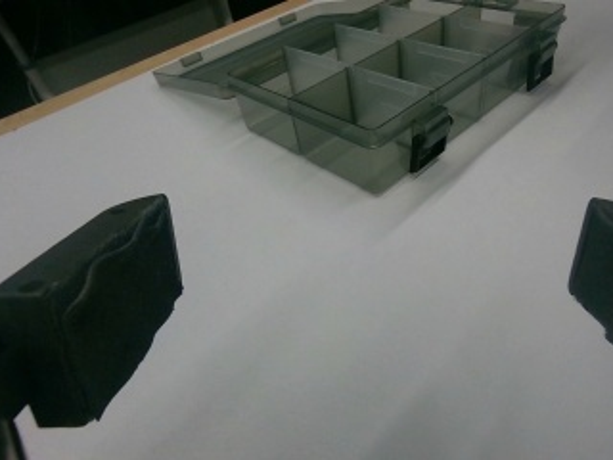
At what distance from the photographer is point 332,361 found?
0.154m

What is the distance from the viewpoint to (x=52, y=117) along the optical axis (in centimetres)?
37.9

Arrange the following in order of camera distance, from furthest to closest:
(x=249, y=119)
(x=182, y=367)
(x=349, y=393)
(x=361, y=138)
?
(x=249, y=119) → (x=361, y=138) → (x=182, y=367) → (x=349, y=393)

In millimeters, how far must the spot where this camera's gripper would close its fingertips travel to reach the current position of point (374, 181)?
115

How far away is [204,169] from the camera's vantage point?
0.273m

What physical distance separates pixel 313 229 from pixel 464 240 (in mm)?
74

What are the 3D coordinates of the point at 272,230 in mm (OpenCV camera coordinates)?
(-17, 0, 216)

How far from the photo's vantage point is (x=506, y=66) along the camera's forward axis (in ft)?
0.810

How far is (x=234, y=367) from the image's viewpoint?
16.1cm

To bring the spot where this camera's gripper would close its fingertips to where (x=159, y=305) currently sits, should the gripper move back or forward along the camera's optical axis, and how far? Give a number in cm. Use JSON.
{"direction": "back", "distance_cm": 2.0}

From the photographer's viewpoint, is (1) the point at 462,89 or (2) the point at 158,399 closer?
(2) the point at 158,399

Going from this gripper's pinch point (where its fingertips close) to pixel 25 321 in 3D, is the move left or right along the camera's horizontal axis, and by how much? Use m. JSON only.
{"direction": "left", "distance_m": 0.054}

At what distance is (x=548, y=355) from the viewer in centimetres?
13.9

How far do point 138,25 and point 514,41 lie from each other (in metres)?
1.525

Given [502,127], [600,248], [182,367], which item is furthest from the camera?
[502,127]

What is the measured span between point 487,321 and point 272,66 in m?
0.223

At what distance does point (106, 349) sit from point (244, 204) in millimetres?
171

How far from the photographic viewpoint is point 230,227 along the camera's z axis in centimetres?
22.5

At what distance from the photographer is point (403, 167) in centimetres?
22.2

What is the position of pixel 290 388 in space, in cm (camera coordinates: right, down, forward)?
(-0.6, 5.6, 14.9)

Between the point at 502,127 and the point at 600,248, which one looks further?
the point at 502,127

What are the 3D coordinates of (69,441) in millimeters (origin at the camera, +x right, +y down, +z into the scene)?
(-81, 73, 151)

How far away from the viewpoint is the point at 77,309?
6.5 cm

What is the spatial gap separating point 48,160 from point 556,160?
13.42 inches

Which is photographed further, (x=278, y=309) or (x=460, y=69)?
(x=460, y=69)

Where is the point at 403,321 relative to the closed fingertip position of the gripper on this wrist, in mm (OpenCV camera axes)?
(23, 40, 54)

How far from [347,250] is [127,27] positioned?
1572mm
